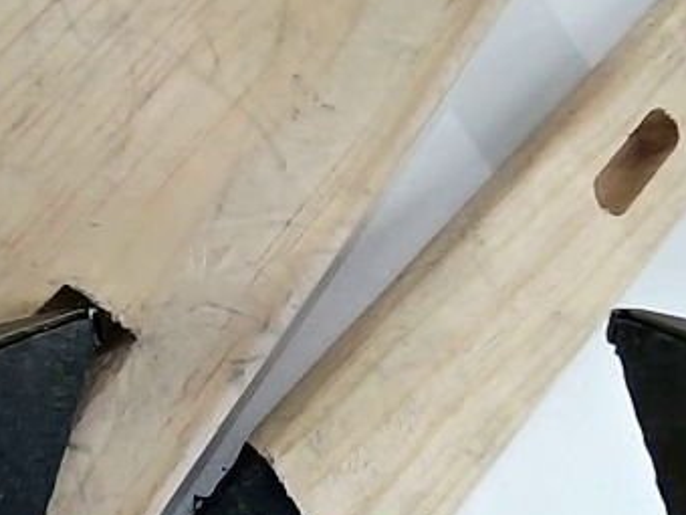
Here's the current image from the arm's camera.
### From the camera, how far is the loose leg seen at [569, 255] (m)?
The distance between the lens and the loose leg seen at [569, 255] is 0.128 meters.

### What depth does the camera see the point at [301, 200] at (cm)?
The camera sees the point at [301, 200] at a depth of 11.1 centimeters.

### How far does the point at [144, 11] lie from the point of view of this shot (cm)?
In camera coordinates, the point at [144, 11] has a depth of 11.0 centimeters.

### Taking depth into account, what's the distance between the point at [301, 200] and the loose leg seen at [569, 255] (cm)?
As the crow flies, the point at [301, 200] to the loose leg seen at [569, 255] is 5.9 centimeters.

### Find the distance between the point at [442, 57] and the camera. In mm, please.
The point at [442, 57] is at a depth of 122 millimeters.

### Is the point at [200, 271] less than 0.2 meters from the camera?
yes

